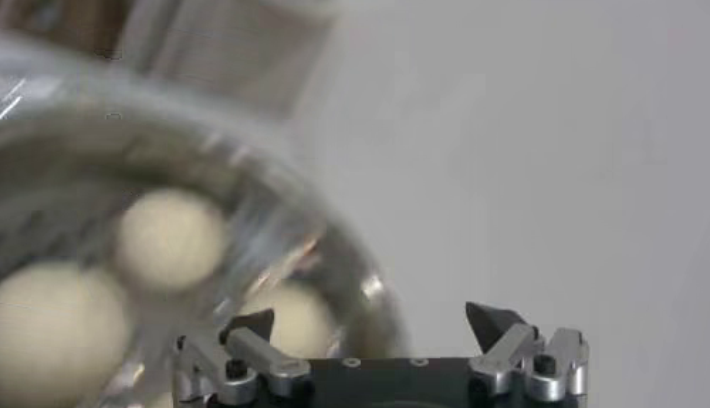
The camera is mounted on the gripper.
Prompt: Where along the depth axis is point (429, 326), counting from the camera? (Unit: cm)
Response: 59.3

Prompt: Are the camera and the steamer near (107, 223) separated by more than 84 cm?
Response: No.

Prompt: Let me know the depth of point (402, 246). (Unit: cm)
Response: 64.5

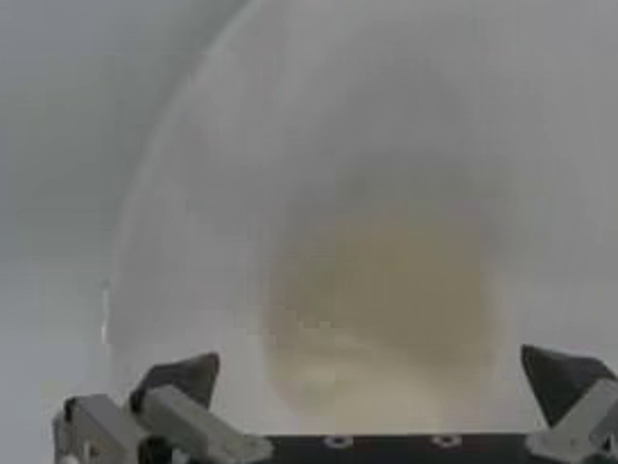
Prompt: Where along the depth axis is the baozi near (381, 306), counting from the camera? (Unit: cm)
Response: 26.5

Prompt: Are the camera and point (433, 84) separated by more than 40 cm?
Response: No.

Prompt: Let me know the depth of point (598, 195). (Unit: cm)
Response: 27.2

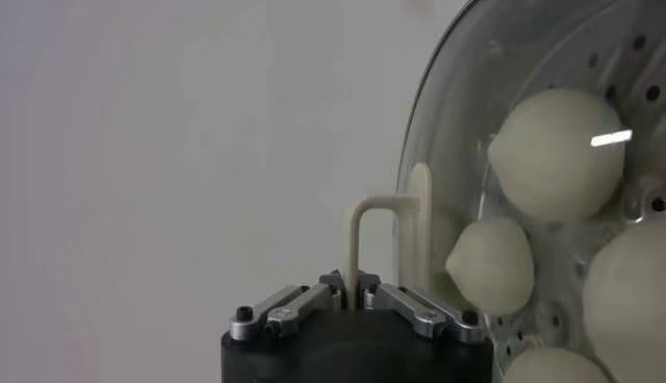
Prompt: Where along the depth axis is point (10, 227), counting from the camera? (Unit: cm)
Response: 50.5

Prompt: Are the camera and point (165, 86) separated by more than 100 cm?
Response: No.

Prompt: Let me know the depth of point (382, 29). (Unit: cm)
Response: 55.1

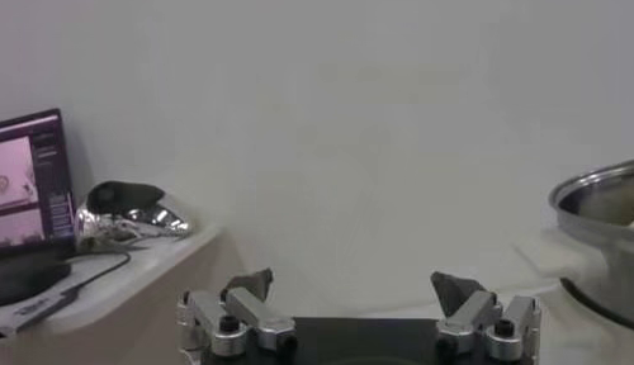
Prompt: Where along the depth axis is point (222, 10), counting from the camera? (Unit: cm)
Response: 69.3

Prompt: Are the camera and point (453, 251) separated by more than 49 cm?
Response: Yes.

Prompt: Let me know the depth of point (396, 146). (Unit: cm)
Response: 67.1

